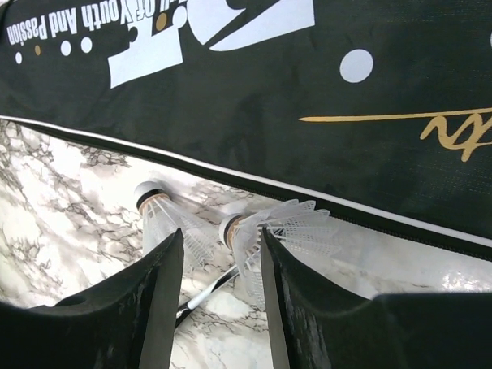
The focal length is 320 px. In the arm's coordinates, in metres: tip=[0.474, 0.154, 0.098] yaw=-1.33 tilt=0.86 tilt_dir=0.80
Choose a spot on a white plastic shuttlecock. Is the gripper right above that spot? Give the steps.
White plastic shuttlecock: at (303, 229)
Spot straight below the gripper: (247, 226)
Gap right in the image ≈ 0.023 m
Gap up in the image ≈ -0.004 m
Image right, in the arm's axes = (cos(yaw), sin(yaw)) = (cos(-1.33), sin(-1.33)) = (0.238, -0.971)
Image up, in the arm's axes = (-sin(yaw), cos(yaw)) = (0.971, 0.238)
Move = gap right × image right + gap up × image up = 0.023 × (0.238, -0.971) + (-0.004) × (0.971, 0.238) = (0.002, -0.023) m
Target = tip + move = (0.474, 0.154) + (0.002, -0.023) = (0.476, 0.131) m
Length of the move = √(0.002² + (-0.023)²) = 0.023 m
Lined up (within 0.02 m)? 0.023 ≥ 0.02, so no
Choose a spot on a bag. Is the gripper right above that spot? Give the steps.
Bag: at (351, 106)
Spot straight below the gripper: (247, 226)
Gap right in the image ≈ 0.044 m
Gap up in the image ≈ 0.062 m
Image right, in the arm's axes = (cos(yaw), sin(yaw)) = (cos(-1.33), sin(-1.33)) = (0.238, -0.971)
Image up, in the arm's axes = (-sin(yaw), cos(yaw)) = (0.971, 0.238)
Move = gap right × image right + gap up × image up = 0.044 × (0.238, -0.971) + 0.062 × (0.971, 0.238) = (0.071, -0.028) m
Target = tip + move = (0.474, 0.154) + (0.071, -0.028) = (0.545, 0.126) m
Length of the move = √(0.071² + (-0.028)²) = 0.076 m
Lined up (within 0.02 m)? 0.076 ≥ 0.02, so no
